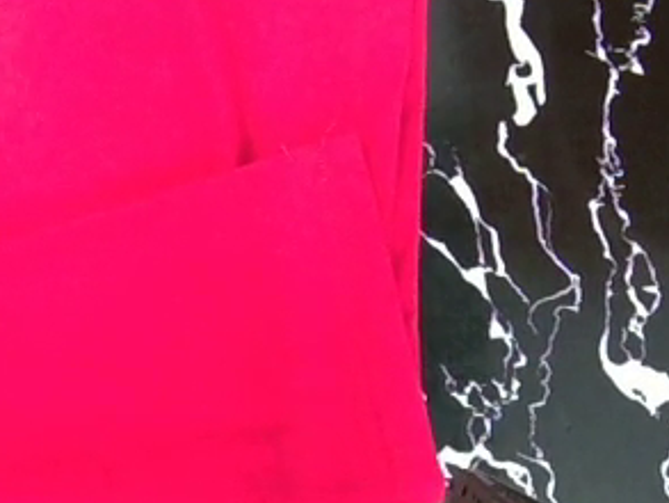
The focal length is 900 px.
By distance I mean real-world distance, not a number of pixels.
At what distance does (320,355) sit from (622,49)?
0.540 ft

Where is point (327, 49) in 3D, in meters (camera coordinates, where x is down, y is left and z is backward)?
(-0.073, 0.004, -0.345)

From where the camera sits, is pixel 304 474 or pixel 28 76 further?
pixel 28 76

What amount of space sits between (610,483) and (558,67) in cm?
15.4

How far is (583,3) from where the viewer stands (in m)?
0.368

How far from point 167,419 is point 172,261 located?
55mm

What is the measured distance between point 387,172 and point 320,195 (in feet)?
0.089

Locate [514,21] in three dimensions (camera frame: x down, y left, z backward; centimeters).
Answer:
(-8.4, -6.6, -36.2)

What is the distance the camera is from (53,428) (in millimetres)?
295

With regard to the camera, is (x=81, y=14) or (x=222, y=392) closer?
(x=222, y=392)

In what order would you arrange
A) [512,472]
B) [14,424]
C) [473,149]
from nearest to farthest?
1. [14,424]
2. [512,472]
3. [473,149]

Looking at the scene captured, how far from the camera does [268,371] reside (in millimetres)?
310

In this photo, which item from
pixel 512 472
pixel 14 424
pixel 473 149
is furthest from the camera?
pixel 473 149

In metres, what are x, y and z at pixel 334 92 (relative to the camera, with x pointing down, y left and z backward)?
(-0.057, 0.001, -0.340)

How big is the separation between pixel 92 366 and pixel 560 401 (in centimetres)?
16.7

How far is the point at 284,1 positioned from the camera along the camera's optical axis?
34.7 centimetres

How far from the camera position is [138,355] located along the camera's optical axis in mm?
305

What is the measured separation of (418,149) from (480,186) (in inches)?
1.05

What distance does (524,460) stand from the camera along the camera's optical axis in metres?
0.324

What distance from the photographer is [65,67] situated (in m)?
0.330

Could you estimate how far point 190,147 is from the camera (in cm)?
32.7

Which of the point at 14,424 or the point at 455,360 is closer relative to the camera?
the point at 14,424

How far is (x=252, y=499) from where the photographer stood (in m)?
0.299
